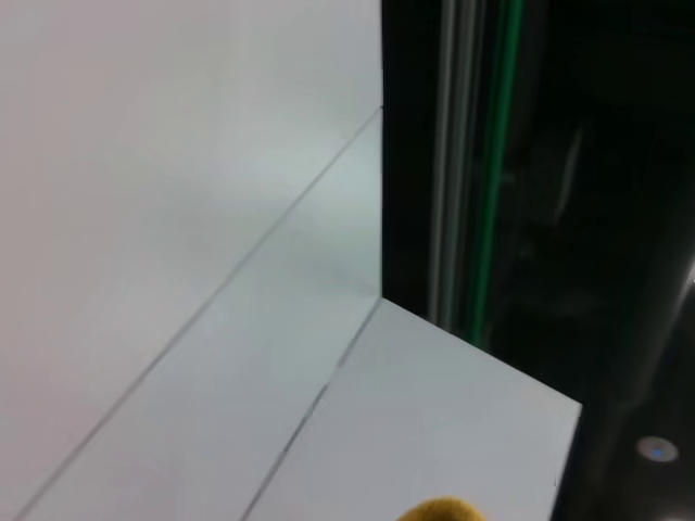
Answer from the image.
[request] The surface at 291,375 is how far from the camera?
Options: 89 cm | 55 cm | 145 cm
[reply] 89 cm
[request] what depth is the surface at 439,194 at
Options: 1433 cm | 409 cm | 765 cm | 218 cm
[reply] 218 cm
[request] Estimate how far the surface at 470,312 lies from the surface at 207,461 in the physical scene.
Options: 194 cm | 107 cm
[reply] 194 cm
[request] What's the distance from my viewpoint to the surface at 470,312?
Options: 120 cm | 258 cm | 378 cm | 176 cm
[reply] 258 cm
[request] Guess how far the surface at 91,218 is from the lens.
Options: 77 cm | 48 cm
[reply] 48 cm
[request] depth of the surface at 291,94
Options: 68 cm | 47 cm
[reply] 68 cm
